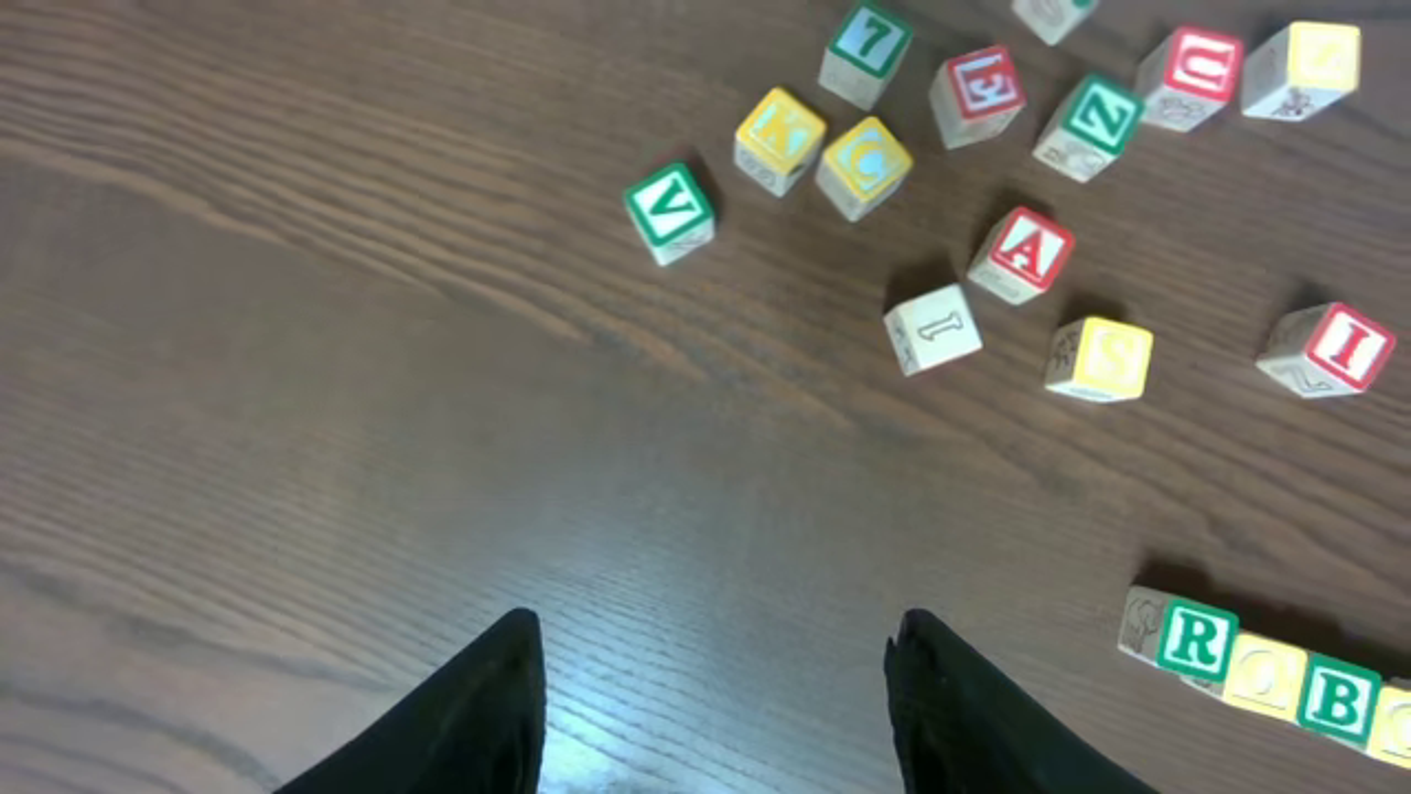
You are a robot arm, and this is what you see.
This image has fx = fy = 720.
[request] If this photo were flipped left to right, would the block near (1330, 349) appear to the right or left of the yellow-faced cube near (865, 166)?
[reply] left
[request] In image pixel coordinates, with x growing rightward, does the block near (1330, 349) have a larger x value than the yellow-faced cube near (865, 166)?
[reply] yes
